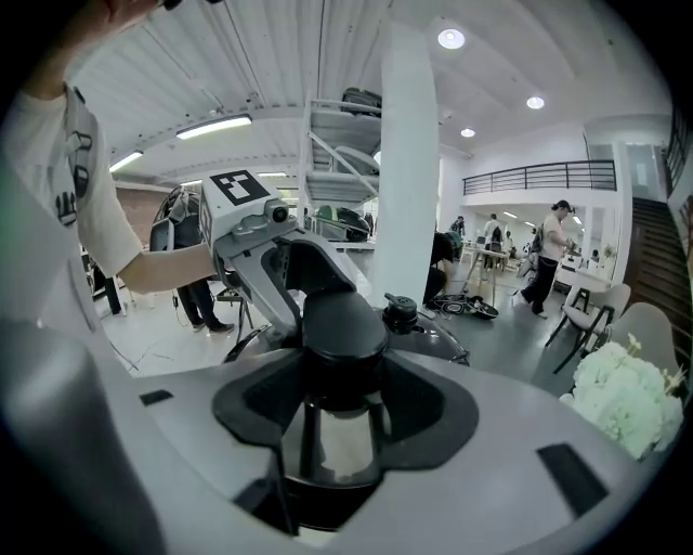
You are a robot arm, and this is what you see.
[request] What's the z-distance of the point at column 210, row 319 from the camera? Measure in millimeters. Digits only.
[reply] 1427
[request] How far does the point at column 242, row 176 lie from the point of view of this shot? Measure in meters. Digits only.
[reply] 0.156
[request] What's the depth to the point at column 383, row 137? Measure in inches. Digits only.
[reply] 29.7
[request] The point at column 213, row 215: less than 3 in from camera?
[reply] No.
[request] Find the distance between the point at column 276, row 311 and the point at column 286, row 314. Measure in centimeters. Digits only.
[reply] 0.8
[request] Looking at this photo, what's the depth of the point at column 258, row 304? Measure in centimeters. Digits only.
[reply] 12.7
